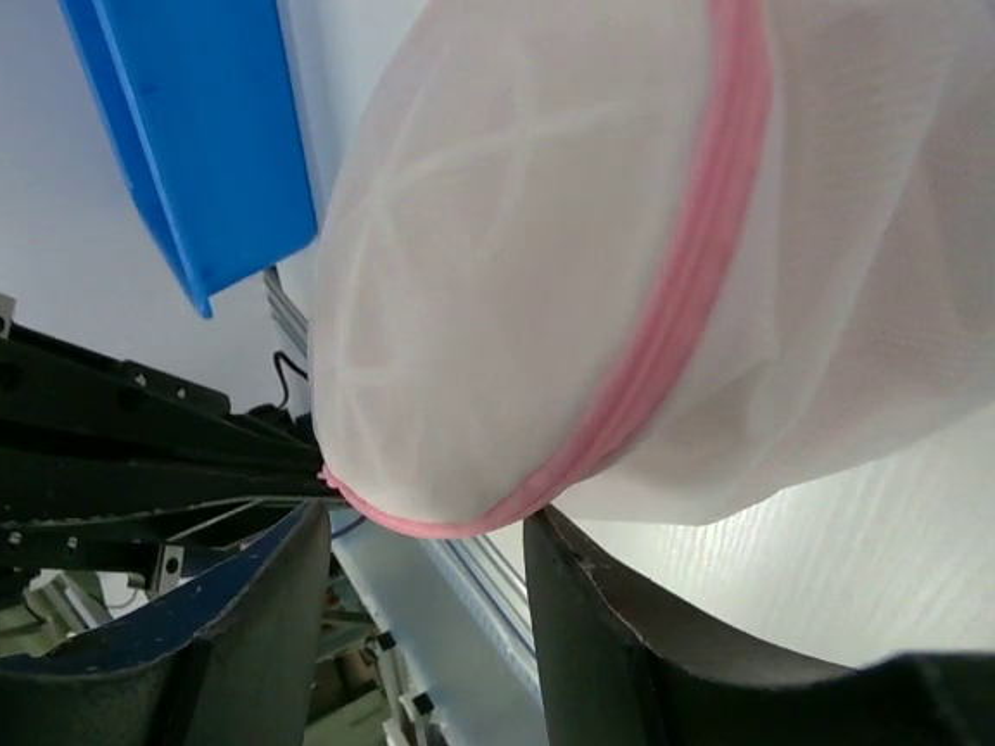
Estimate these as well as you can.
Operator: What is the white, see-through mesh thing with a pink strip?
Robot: A mesh laundry bag
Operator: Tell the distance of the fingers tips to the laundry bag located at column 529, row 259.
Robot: 0.058 metres
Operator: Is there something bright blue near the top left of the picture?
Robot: Yes, a blue bin
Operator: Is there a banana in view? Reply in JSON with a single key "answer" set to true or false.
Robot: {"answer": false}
